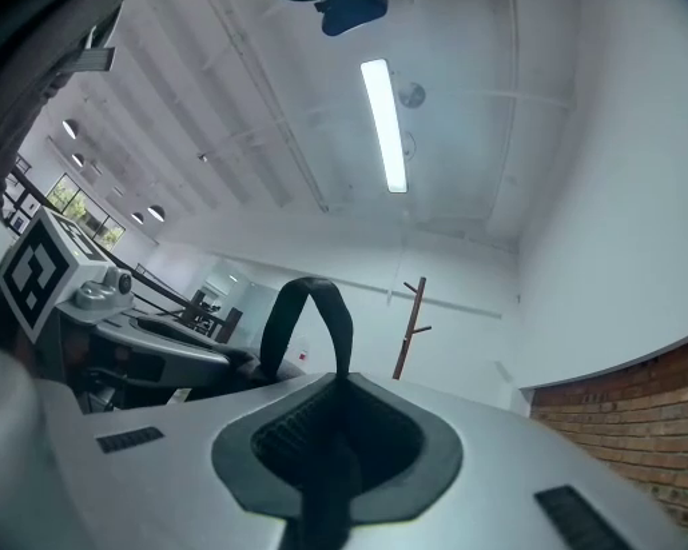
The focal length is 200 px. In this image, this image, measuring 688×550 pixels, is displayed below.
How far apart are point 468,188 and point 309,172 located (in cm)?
212.9

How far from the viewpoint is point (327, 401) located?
93 millimetres

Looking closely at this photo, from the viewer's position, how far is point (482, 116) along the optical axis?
125.5 centimetres

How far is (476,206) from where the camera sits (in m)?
2.02

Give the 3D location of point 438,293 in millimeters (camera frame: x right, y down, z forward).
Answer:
(1018, 191, 2056)

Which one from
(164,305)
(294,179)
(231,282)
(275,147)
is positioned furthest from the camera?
(231,282)

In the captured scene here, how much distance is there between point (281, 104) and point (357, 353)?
9.893 ft

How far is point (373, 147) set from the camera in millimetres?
2131

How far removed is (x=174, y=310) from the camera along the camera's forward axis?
3409mm

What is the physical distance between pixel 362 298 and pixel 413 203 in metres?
1.35

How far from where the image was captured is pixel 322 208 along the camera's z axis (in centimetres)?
324.9

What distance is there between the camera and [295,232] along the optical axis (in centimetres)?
326.7

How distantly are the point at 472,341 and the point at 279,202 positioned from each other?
12.167 ft

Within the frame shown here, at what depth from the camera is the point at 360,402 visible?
0.09 metres

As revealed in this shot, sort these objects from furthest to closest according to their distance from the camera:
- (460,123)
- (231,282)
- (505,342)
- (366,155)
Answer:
(231,282) → (366,155) → (505,342) → (460,123)

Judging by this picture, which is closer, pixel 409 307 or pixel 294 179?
pixel 409 307

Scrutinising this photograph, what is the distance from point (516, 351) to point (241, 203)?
514.6cm

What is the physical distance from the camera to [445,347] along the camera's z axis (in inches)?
70.01

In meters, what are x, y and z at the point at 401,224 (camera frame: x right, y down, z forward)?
(0.785, -0.689, 2.690)

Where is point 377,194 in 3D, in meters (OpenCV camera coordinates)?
(0.461, -1.126, 2.704)

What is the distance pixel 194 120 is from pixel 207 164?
37.07 inches

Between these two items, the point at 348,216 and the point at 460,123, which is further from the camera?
the point at 348,216

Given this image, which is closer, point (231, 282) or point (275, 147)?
point (275, 147)
